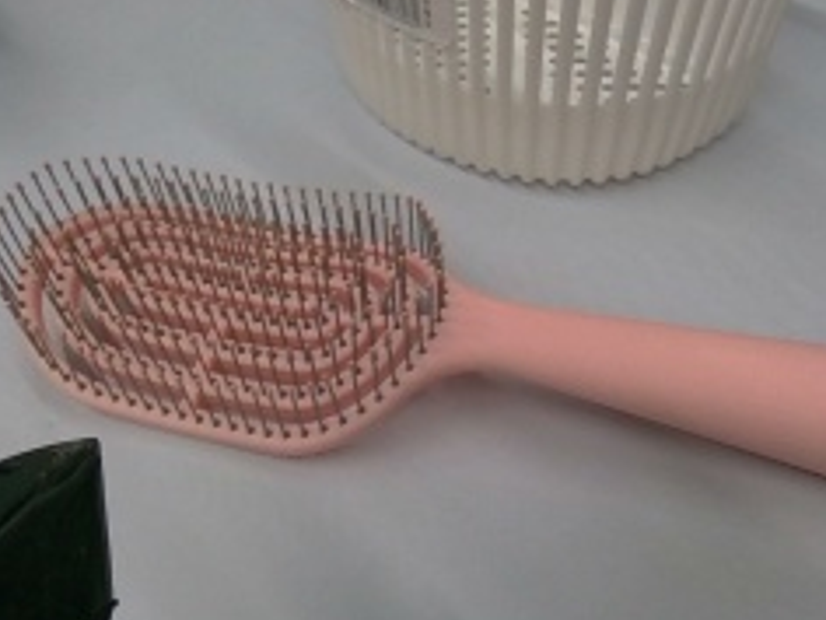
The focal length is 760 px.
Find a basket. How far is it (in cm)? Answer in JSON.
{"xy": [565, 75], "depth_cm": 20.1}
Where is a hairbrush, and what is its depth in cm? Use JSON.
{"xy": [236, 310], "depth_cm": 20.2}
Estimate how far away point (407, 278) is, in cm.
20.2
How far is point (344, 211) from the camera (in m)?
0.239
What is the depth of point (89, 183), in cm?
25.9
